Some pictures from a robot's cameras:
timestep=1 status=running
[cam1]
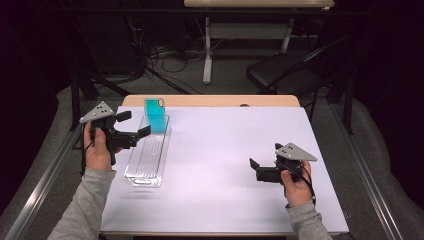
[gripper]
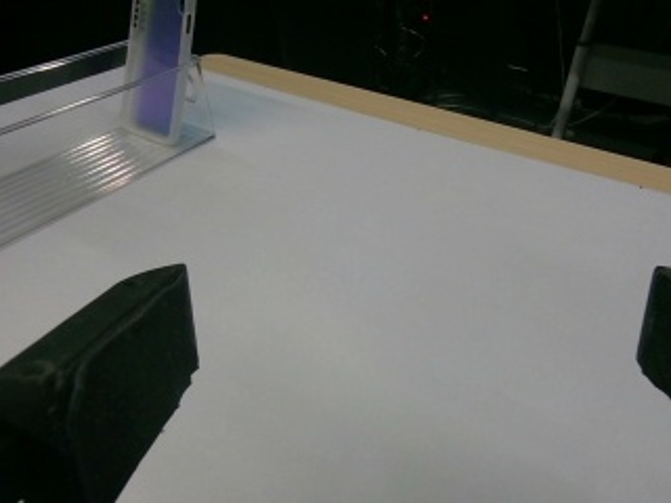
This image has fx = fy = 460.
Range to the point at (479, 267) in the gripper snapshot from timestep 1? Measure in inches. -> about 11.4 inches
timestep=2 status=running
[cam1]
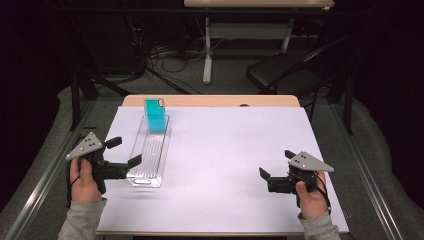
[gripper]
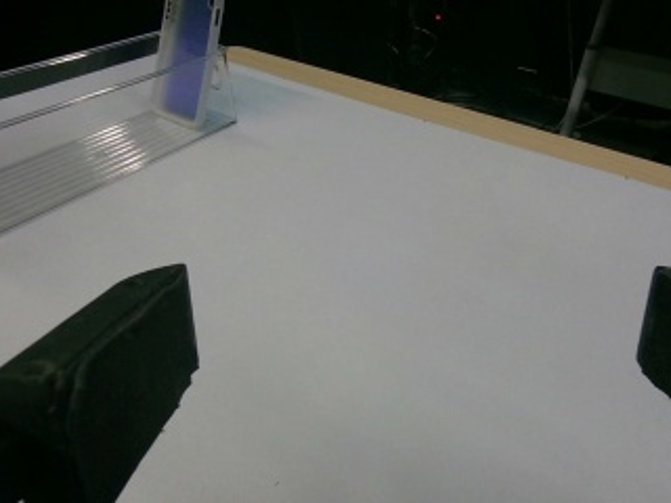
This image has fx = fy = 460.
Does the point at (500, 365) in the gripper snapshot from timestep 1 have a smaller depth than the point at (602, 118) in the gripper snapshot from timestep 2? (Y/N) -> Y
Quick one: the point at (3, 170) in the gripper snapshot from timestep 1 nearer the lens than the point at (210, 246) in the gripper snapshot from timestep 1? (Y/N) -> N
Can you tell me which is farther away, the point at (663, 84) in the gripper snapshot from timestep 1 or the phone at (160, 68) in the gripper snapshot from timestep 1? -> the point at (663, 84) in the gripper snapshot from timestep 1
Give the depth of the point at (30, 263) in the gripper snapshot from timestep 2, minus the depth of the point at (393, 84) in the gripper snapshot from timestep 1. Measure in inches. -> -62.0 inches
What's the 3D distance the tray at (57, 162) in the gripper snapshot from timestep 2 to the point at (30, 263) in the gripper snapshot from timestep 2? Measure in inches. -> about 5.3 inches
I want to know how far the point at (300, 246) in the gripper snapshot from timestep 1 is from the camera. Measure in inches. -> about 12.4 inches
